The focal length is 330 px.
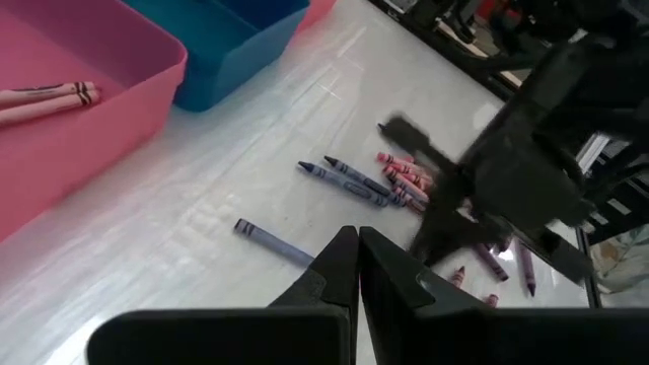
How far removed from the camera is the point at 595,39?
0.214m

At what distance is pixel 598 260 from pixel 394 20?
229.1cm

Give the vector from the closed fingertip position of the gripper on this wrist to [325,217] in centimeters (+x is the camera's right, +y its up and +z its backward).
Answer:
(-1.2, -0.9, -18.0)

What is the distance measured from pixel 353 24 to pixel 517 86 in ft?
1.202

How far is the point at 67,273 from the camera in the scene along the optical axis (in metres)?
0.179

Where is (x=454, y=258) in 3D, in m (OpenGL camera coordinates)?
(0.128, -0.072, -0.330)

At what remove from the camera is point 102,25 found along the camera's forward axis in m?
0.235

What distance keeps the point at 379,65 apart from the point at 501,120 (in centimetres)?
29.5

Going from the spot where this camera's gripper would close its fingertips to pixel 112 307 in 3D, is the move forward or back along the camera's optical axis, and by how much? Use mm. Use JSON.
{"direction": "forward", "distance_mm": 70}

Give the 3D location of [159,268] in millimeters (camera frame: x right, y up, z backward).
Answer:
(-104, -51, -203)

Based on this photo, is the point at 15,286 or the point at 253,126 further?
the point at 253,126

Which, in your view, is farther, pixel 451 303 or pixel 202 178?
pixel 202 178

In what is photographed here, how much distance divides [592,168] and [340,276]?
779 mm

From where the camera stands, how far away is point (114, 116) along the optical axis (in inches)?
7.47

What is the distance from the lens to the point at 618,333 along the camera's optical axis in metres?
0.035

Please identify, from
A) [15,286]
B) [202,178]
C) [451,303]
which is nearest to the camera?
[451,303]

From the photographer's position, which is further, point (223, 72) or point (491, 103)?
point (491, 103)

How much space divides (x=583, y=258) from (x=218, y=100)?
1.078ft

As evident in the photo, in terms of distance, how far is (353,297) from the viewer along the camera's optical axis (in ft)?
0.212

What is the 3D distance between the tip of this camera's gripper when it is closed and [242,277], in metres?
0.141

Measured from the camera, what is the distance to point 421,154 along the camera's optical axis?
0.843 ft

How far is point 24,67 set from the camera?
0.231m

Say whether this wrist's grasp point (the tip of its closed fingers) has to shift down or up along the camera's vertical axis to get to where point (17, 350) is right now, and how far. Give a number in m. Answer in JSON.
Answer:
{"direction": "down", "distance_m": 0.058}

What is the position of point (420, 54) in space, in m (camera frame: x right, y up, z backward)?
(0.173, 0.245, -0.610)

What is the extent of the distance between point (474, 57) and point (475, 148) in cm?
47.5

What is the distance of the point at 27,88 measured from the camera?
0.730 ft

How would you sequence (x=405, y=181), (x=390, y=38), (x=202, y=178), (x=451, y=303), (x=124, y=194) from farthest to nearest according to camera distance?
(x=390, y=38)
(x=405, y=181)
(x=202, y=178)
(x=124, y=194)
(x=451, y=303)
